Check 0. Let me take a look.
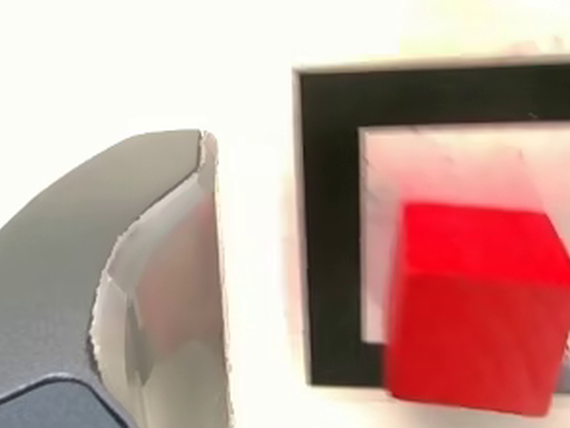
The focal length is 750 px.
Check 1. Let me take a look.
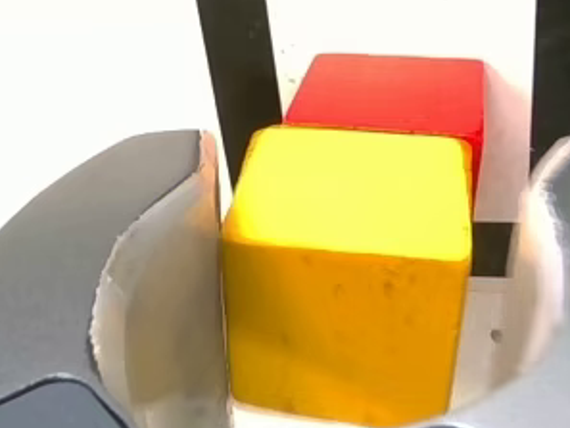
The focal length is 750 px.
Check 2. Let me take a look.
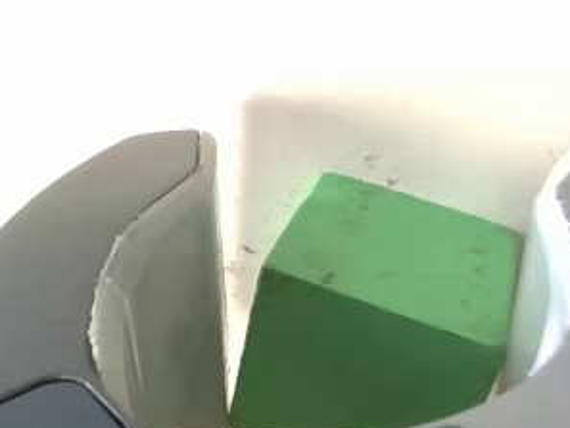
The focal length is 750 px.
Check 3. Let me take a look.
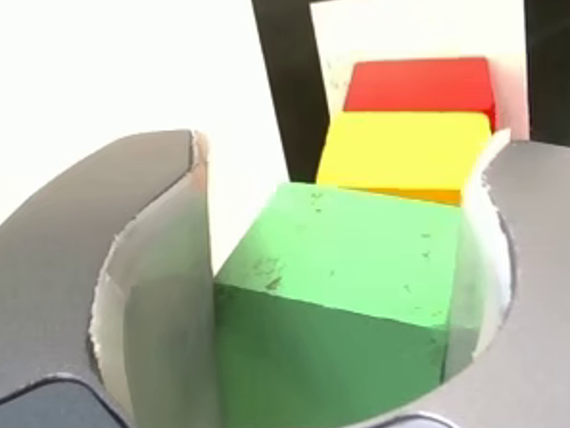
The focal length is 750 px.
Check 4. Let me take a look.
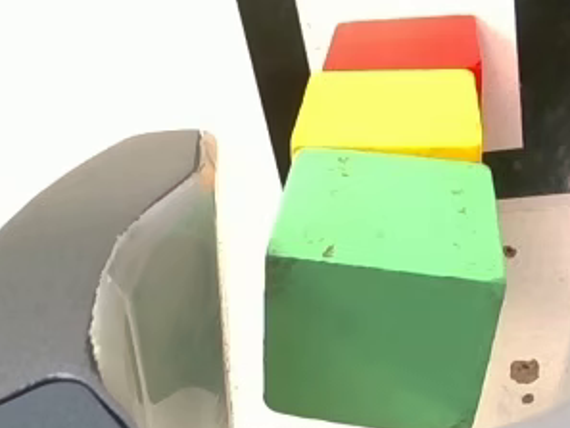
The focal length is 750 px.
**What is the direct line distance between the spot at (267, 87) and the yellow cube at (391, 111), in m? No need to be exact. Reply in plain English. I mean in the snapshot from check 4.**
About 0.08 m, straight-line.

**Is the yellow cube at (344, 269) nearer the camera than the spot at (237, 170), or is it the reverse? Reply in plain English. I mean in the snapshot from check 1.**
The yellow cube at (344, 269) is in front.

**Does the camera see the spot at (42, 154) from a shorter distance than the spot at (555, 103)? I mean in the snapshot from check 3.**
No

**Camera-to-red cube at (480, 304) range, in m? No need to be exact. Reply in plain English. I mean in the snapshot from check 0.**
Approximately 0.18 m.

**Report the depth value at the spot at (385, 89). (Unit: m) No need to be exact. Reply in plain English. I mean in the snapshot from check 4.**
Roughly 0.18 m.

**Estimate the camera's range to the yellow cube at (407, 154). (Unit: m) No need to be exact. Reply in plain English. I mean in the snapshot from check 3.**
I'd estimate 0.19 m.

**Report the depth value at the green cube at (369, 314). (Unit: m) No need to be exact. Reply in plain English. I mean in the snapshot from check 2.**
0.12 m from the camera.

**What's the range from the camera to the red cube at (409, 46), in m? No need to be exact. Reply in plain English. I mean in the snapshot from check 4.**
0.21 m from the camera.

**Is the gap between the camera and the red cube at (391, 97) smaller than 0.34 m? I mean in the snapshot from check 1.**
Yes

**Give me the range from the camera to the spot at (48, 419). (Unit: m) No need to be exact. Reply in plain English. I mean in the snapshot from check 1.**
It's 0.07 m away.

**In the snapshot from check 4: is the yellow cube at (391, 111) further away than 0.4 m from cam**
No

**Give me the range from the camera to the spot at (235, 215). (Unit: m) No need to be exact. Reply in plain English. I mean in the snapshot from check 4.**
Looks like 0.27 m.

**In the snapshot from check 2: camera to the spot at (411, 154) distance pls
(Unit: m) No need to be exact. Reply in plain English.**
Looks like 0.15 m.

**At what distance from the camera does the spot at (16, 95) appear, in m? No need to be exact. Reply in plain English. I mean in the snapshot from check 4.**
That's 0.26 m.

